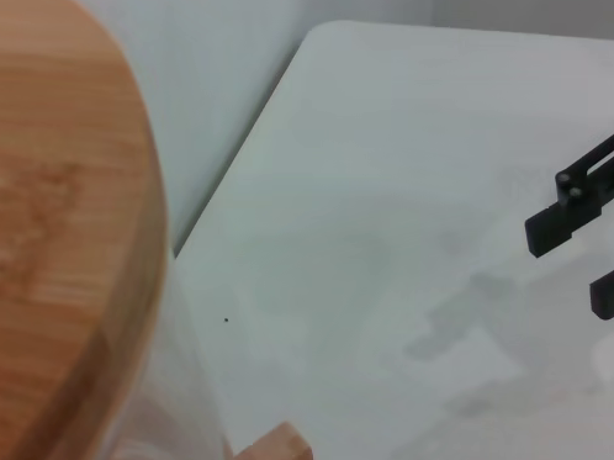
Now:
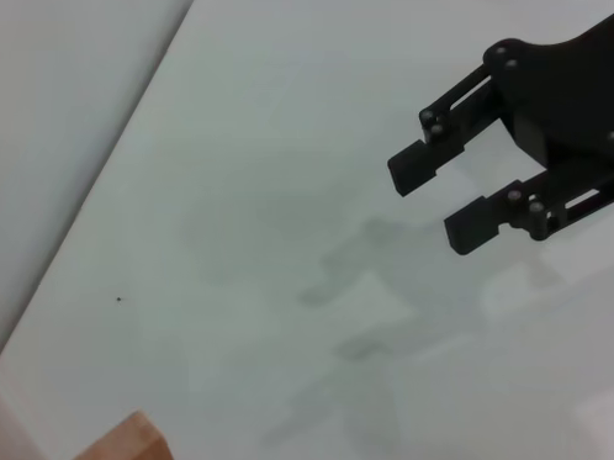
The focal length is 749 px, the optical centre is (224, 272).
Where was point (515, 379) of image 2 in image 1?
out of view
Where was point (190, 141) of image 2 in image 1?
[300, 170]
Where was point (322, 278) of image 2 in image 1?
[430, 312]
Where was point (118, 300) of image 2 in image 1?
[227, 317]
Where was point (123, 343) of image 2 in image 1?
[232, 359]
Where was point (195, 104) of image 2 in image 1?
[305, 135]
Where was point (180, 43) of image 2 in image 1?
[292, 76]
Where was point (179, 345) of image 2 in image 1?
[286, 366]
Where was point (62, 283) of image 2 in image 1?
[173, 296]
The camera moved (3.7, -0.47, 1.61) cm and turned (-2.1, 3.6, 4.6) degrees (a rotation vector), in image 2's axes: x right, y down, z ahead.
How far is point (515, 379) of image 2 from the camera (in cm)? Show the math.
Match in image 1: out of view, so can't triangulate
Depth by eye ≈ 37.6 cm
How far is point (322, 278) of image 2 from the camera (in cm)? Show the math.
Match in image 1: (430, 312)
Lens distortion: small
Corrected for the turn = (430, 312) rotated by (2.1, -3.6, -4.6) degrees = (381, 270)
Shift in x = 381 - 322 = 59 px
Pixels from centre = 381 - 224 = 157 px
Depth = (focal length · move right - pixels from centre · move ahead) / shift = (749 · 3.7 - 157 · 1.61) / 59 = (2771.3 - 252.77) / 59 = 2518.53 / 59 = 42.7 cm
